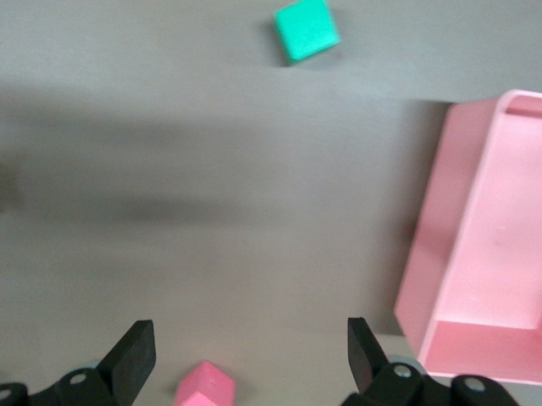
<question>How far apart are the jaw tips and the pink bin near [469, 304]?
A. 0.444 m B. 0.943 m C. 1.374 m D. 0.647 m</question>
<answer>A.</answer>
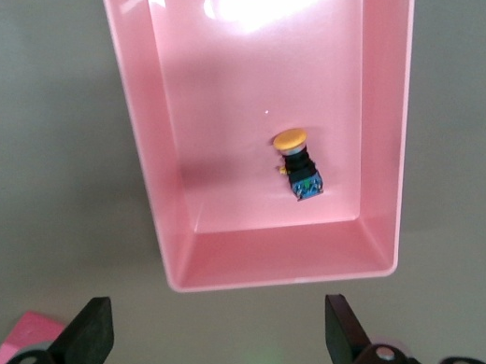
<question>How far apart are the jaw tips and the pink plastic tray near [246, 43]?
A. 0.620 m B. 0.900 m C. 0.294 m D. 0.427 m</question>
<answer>C.</answer>
